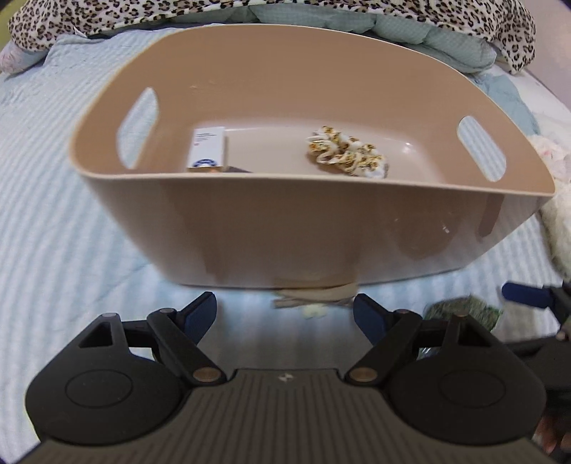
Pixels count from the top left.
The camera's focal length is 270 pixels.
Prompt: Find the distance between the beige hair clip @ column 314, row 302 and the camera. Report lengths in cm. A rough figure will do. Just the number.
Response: 17

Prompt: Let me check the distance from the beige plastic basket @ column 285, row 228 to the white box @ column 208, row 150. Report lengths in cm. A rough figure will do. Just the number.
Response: 17

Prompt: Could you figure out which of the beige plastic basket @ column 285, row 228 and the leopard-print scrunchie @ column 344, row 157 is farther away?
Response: leopard-print scrunchie

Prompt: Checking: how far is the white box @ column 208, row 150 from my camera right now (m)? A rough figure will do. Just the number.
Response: 0.23

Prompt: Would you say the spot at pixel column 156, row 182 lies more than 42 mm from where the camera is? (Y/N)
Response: Y

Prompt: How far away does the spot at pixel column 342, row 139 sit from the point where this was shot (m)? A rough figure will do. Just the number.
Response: 0.24

